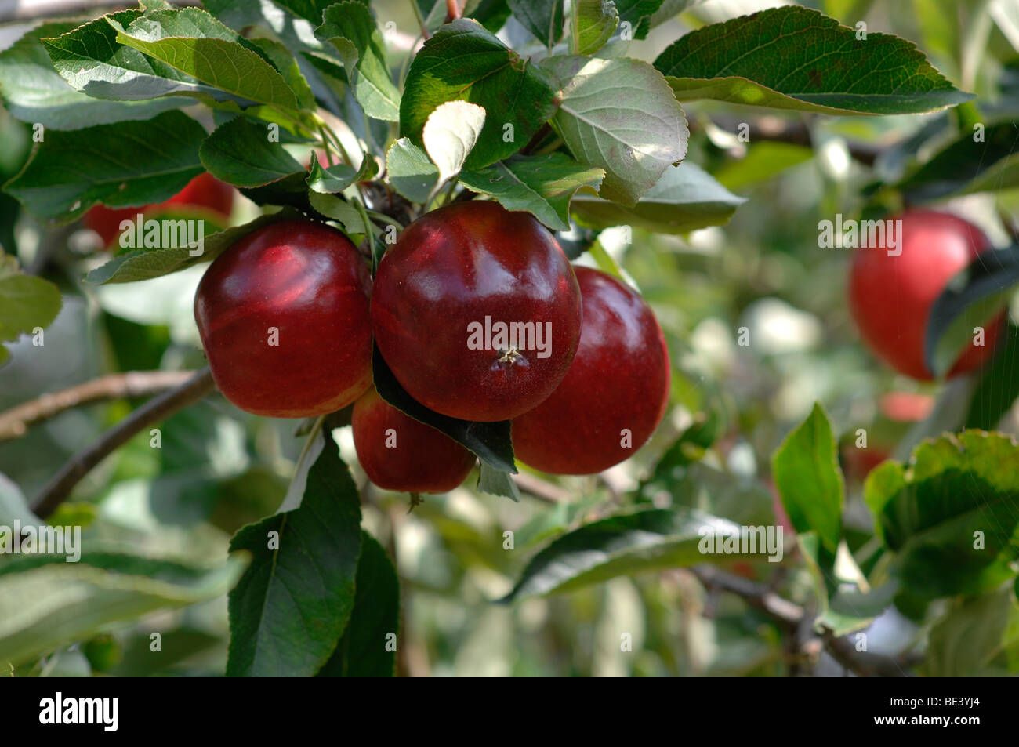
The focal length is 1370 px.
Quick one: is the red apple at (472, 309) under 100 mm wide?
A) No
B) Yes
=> B) Yes
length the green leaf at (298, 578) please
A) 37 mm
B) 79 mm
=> B) 79 mm
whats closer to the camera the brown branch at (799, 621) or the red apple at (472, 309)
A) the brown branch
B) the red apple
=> B) the red apple
